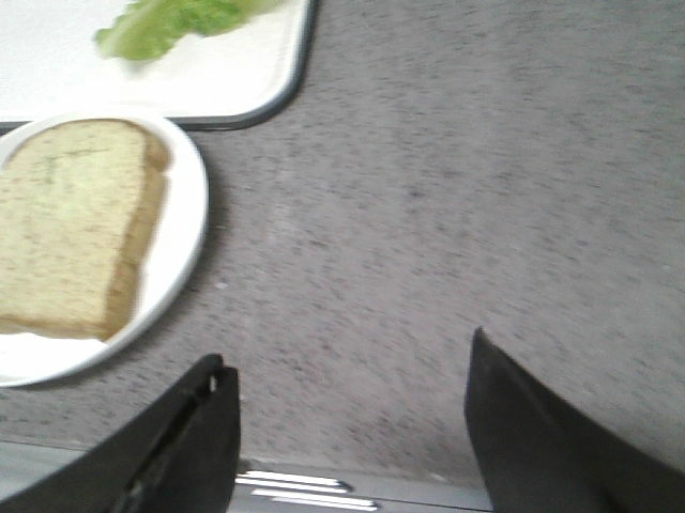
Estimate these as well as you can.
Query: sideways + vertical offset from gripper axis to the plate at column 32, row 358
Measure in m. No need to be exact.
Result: 0.16 left, 0.08 down
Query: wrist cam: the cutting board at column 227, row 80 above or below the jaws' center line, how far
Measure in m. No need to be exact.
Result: 0.05 up
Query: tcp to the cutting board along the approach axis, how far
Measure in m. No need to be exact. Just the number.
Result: 0.28
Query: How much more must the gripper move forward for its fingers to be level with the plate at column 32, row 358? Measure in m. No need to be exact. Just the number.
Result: 0.14
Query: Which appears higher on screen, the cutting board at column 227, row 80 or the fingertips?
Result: the cutting board at column 227, row 80
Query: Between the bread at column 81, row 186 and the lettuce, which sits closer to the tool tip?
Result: bread
